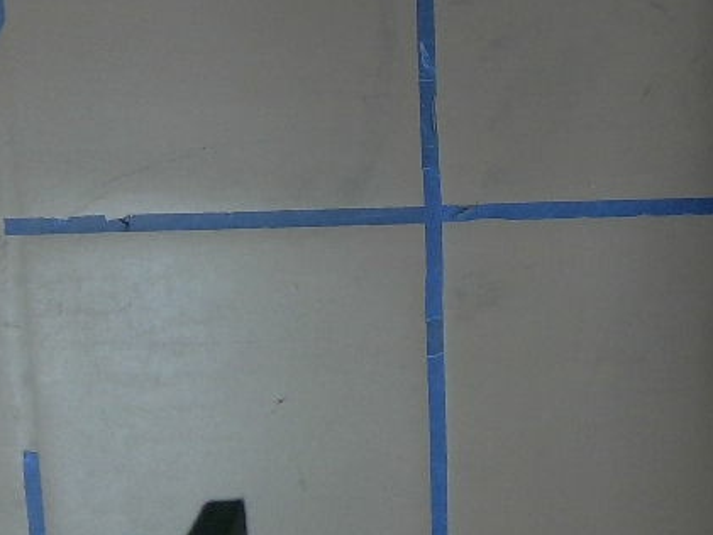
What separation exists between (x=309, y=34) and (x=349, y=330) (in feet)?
0.57

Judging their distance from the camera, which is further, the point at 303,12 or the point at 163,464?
the point at 163,464

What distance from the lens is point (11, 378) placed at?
0.49 metres

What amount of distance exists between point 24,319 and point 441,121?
0.896ft

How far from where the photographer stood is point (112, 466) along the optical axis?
1.634 ft

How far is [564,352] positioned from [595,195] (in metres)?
0.10

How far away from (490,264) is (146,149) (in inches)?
8.28

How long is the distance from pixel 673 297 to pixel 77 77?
36.8 cm

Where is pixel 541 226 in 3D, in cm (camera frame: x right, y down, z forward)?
(10.7, -2.4, 45.2)

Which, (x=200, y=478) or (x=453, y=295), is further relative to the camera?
(x=200, y=478)

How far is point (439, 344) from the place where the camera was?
18.44 inches

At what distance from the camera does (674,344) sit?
45.6 centimetres

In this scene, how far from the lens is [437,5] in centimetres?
43.7

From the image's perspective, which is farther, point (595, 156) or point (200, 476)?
point (200, 476)

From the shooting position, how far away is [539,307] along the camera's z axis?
1.508 feet

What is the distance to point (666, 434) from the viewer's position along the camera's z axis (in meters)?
0.47

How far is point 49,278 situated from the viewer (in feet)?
1.58

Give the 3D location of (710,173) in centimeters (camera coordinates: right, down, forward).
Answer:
(20.4, -5.4, 43.8)

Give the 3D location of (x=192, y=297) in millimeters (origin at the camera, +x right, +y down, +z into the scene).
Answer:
(-96, 17, 477)

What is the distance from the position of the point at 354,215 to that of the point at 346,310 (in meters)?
0.06

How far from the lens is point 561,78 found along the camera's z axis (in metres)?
0.44
